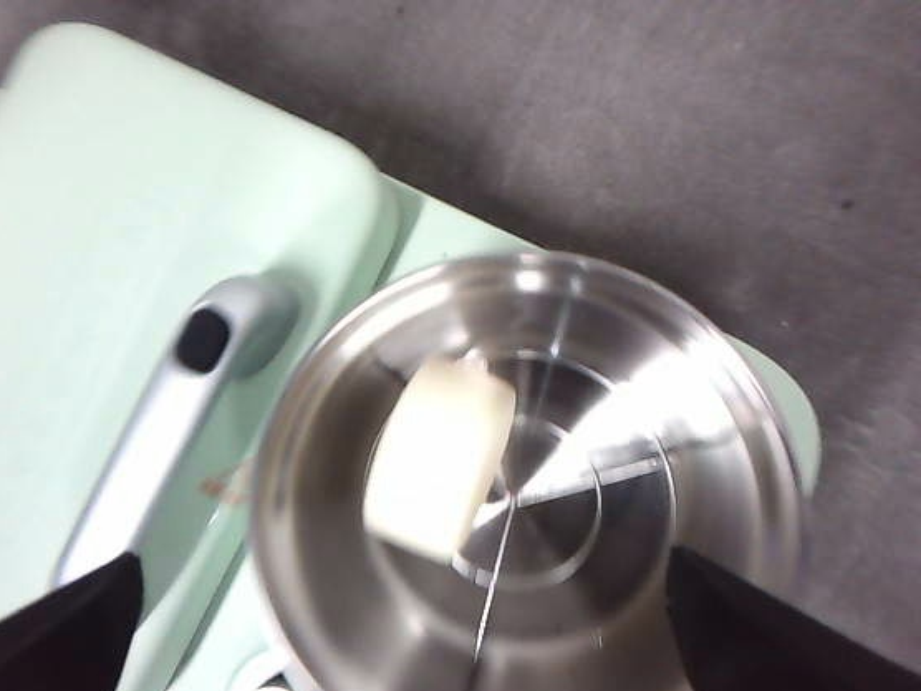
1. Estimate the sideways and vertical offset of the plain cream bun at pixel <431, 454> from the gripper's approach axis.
right by 0.7 centimeters; down by 2.4 centimeters
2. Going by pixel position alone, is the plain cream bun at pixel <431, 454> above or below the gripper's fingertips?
above
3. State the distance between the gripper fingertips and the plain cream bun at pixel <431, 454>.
9.7 centimeters
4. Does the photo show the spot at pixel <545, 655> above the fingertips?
no
